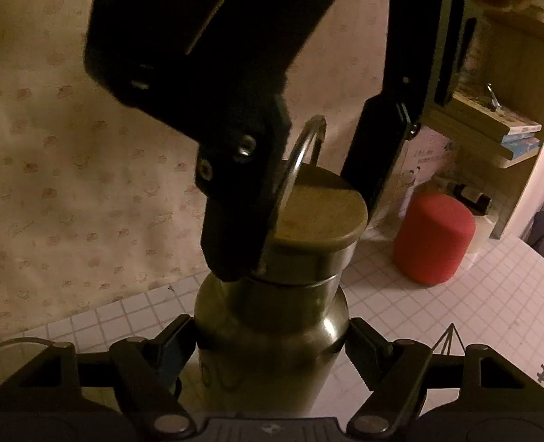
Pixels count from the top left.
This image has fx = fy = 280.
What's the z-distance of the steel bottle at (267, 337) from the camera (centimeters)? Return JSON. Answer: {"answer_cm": 9.6}
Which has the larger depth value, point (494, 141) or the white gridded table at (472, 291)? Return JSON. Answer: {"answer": "white gridded table at (472, 291)"}
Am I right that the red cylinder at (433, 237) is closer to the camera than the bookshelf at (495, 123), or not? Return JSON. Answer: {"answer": false}
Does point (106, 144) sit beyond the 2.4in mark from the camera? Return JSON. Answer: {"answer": true}
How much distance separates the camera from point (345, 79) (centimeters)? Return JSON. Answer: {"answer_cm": 20.9}
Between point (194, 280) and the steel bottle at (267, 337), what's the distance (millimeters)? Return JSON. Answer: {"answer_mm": 178}
